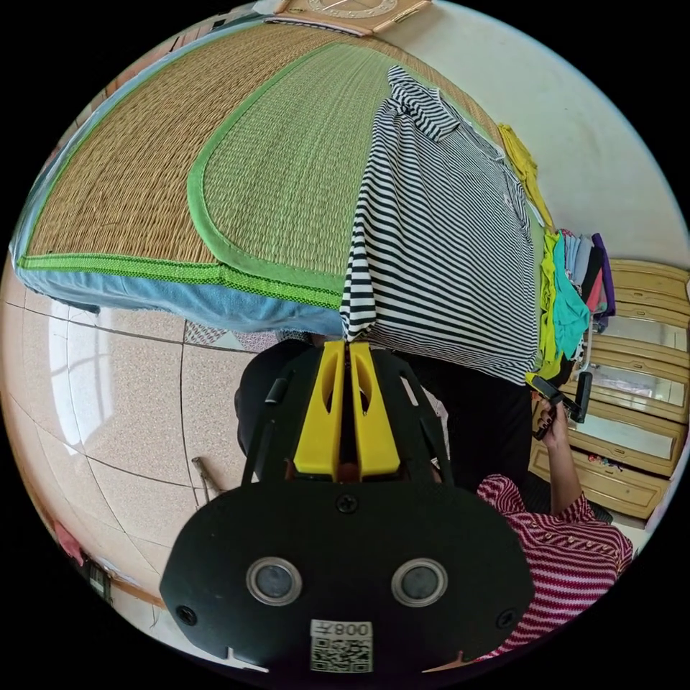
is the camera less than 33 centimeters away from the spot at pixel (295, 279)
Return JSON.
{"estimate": true}

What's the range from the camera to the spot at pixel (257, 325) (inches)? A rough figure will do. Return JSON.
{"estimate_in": 11}

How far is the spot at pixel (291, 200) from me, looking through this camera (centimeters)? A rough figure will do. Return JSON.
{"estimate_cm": 19}

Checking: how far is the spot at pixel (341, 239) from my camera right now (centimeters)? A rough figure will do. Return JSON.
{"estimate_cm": 22}

